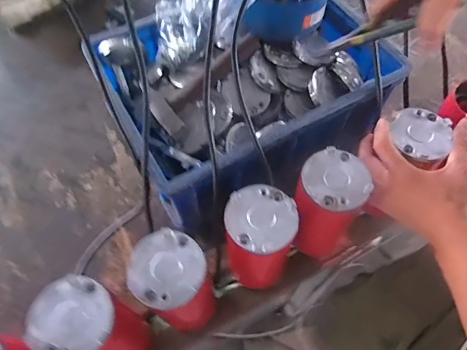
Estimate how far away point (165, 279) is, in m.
0.39
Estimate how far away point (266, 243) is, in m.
0.42
